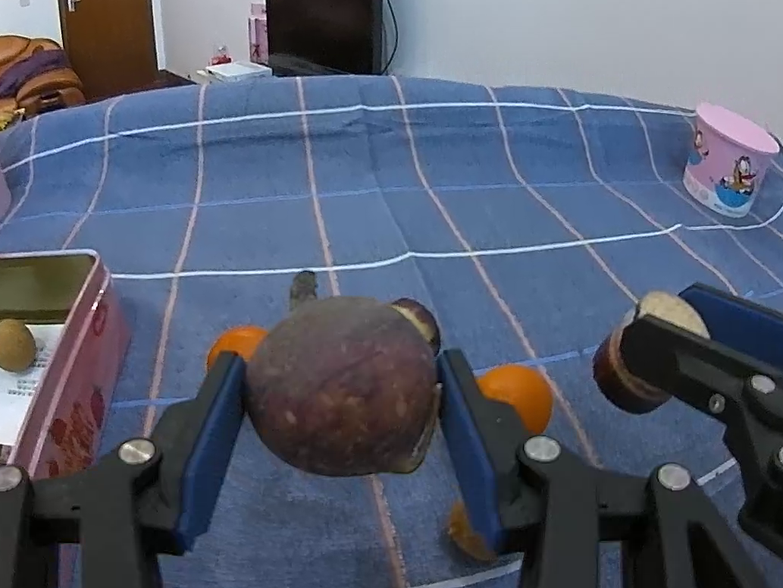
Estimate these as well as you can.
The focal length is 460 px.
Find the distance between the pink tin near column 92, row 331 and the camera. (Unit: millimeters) 174 millimeters
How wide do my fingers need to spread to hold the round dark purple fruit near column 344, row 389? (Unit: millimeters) 47 millimeters
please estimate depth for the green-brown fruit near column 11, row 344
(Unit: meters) 0.180 meters
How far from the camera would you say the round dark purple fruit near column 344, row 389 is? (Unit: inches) 3.7 inches
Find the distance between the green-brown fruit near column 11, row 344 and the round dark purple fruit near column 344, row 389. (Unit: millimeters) 182 millimeters
